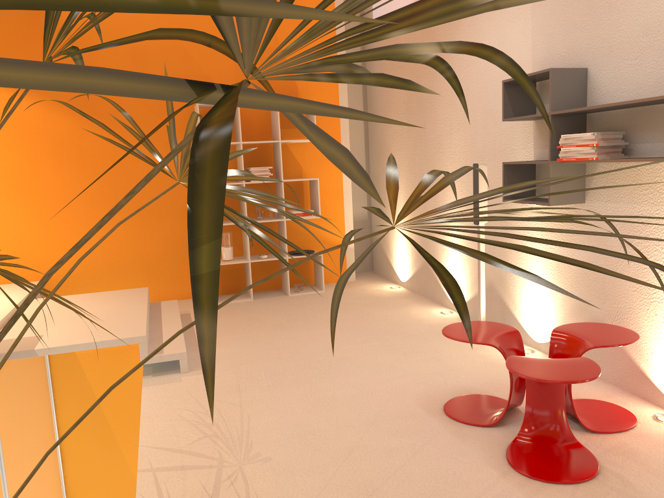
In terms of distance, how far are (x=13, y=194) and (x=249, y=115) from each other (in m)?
2.43

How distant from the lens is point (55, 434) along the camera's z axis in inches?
232

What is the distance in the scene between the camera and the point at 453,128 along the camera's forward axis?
4.89m

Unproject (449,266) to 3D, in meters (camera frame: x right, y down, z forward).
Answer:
(1.06, 0.16, 5.18)

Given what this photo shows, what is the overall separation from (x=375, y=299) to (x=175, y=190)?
2.35 meters

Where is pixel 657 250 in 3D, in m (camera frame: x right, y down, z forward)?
(1.69, 0.01, 2.99)

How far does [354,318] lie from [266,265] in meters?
1.61

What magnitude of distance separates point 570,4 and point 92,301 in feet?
13.8

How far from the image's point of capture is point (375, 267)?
701cm

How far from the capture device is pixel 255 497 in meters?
2.42

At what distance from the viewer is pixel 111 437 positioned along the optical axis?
6.10m

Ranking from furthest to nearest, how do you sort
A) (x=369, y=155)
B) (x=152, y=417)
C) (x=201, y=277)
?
(x=369, y=155) → (x=152, y=417) → (x=201, y=277)

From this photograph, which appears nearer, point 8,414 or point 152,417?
point 152,417

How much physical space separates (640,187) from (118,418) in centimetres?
538

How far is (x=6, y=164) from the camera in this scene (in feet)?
18.0

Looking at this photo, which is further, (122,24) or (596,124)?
(122,24)

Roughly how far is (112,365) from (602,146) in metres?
5.08

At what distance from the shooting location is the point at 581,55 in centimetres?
339

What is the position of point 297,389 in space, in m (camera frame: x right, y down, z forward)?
(-0.21, 0.87, 3.55)

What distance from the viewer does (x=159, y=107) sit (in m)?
5.81

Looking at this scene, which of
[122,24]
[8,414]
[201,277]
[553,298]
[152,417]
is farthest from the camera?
[122,24]

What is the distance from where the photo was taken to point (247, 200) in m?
1.71

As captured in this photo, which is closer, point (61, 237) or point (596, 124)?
point (596, 124)
